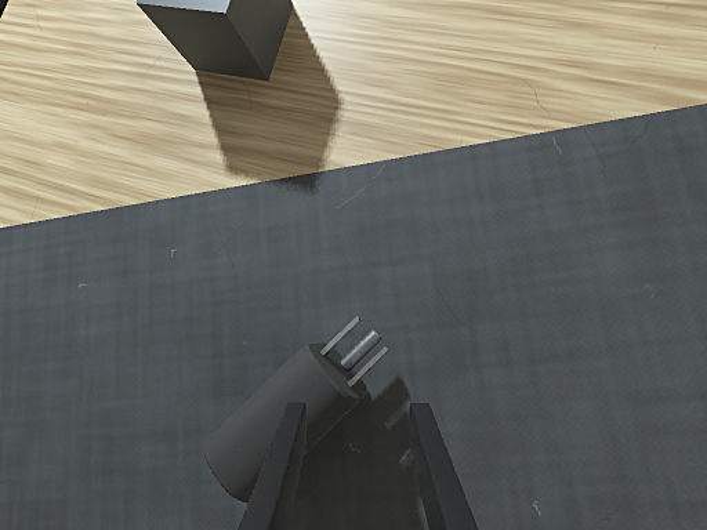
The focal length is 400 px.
What's the distance to the cube at column 224, row 32 from the camera position? [centimetres] Number only. Answer: 15.2
From where this photo was taken, how far away is the plug at column 290, row 384? [centimetres] Number only. Answer: 11.5
Range to point column 370, row 509? [centimetres] Number only. Answer: 13.9
Distance of point column 615, row 166 from the lens? [centimetres] Number only. Answer: 14.4
Please tell me the depth of point column 101, row 11 as seen from the camera. [centimetres] Number only. Answer: 20.5
Figure out whether point column 640, row 356 or point column 46, row 452 is nearer the camera. Answer: point column 640, row 356
What's the z-distance of point column 457, row 191 from the camera? [centimetres] Number only. Answer: 15.3
